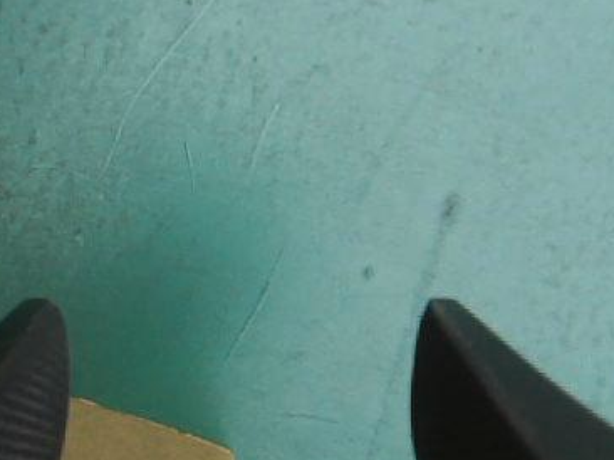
Let me check the distance from the spot at column 495, row 454 to the spot at column 463, row 145. (in cm)

21.6 centimeters.

what is distance of the spot at column 205, row 156 to the camera
(in cm)

28.9 centimeters.

which is deeper the spot at column 274, row 202 or the spot at column 495, row 454

The spot at column 274, row 202.

Give me the direct distance from the spot at column 274, row 202 to the spot at column 546, row 39. (in cm)

11.4 centimeters.

Guess how far the spot at column 336, row 392 is from the lens. (in cm)

30.1 centimeters.

So how far away from us is the spot at column 393, row 267 in this picture, in cm?

30.1 centimeters.

